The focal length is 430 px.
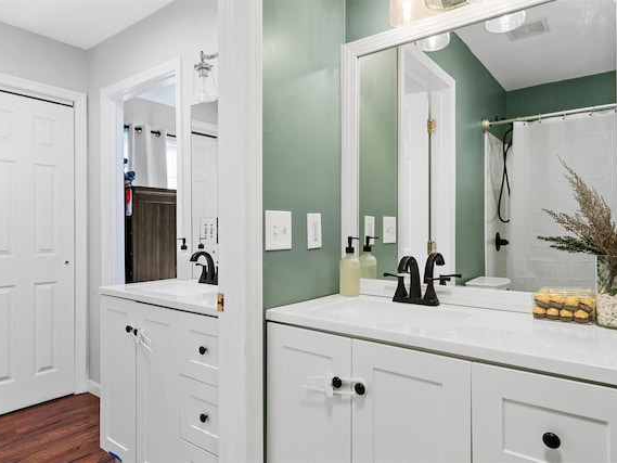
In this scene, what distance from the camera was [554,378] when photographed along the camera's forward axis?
2.72ft

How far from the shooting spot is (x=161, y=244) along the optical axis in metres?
3.39

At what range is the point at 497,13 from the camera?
1.34m

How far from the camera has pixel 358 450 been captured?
3.61 feet

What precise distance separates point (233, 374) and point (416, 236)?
804mm

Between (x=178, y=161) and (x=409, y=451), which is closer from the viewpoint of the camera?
(x=409, y=451)

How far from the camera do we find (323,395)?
1.16 metres

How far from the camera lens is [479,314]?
129cm

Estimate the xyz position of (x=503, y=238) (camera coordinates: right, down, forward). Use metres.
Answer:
(0.63, 0.02, 1.39)

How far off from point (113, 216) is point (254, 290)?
204cm

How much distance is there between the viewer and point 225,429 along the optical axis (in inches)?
50.9

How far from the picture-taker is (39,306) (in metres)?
2.83

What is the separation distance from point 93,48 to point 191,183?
4.84ft

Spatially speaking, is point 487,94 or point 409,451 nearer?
point 409,451

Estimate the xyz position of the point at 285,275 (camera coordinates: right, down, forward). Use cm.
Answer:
(-7, 14, 138)

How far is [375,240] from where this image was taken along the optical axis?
5.34 ft

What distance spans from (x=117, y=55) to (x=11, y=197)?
1155 millimetres

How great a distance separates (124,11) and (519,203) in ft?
8.16

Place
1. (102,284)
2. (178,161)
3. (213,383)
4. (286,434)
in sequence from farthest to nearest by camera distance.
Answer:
(102,284), (178,161), (213,383), (286,434)

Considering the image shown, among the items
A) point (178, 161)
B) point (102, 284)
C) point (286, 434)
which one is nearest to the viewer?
point (286, 434)

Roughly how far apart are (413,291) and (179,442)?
1060mm

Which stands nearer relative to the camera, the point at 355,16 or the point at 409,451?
the point at 409,451

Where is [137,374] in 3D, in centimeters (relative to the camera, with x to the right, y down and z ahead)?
(-74, 62, 181)
